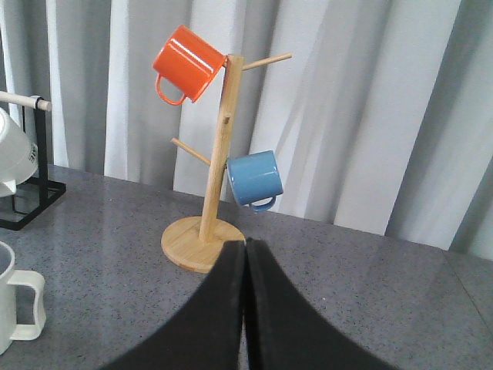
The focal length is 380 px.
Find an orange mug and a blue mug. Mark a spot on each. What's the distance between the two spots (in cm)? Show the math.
Orange mug: at (187, 61), depth ≈ 45.1 cm
Blue mug: at (254, 176), depth ≈ 51.0 cm
Offset in the image plane ≈ 15.9 cm
Depth offset = 51.0 − 45.1 = 5.9 cm
Straight-line distance = √(offset in the image plane² + depth offset²) = √(15.9² + 5.9²) = 17.0 cm
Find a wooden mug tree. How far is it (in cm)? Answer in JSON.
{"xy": [192, 240], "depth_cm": 56.4}
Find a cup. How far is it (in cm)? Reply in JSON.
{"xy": [12, 331], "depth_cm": 37.5}
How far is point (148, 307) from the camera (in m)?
0.45
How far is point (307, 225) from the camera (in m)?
0.69
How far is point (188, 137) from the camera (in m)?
0.69
